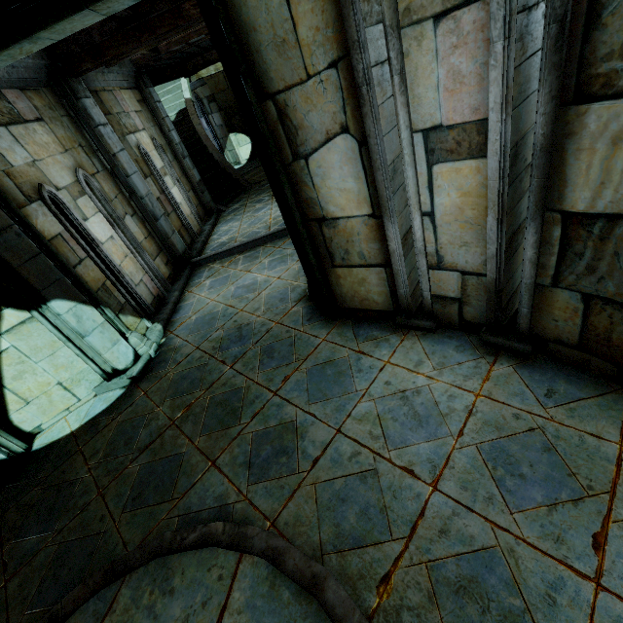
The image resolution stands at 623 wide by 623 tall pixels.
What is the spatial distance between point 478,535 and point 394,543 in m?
0.56

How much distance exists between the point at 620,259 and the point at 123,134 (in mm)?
8443

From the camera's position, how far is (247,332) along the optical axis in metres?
4.73

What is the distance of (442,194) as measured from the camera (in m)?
2.59

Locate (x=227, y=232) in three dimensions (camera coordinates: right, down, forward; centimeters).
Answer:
(-238, -225, 882)

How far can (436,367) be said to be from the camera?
3.19 meters

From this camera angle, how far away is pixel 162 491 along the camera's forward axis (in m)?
3.11

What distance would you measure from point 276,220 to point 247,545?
718 cm

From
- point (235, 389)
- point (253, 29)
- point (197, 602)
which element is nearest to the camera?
point (197, 602)

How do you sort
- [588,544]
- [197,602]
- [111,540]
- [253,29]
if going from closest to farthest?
[588,544]
[197,602]
[253,29]
[111,540]

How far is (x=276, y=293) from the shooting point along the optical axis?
5.34 meters

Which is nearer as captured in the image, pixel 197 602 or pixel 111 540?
pixel 197 602

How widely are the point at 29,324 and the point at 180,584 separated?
3.59 meters

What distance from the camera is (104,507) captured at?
125 inches

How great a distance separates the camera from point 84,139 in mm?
5465

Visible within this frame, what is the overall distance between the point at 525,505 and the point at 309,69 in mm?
3579

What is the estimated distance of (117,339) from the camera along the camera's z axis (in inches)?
180

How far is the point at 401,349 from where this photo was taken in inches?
138

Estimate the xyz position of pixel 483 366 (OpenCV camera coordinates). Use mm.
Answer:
(1668, 534, 3023)

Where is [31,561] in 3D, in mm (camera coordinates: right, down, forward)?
(-2678, 2389, 2980)

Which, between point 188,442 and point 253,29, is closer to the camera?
point 253,29

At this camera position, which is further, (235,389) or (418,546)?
(235,389)

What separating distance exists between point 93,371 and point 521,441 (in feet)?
17.4
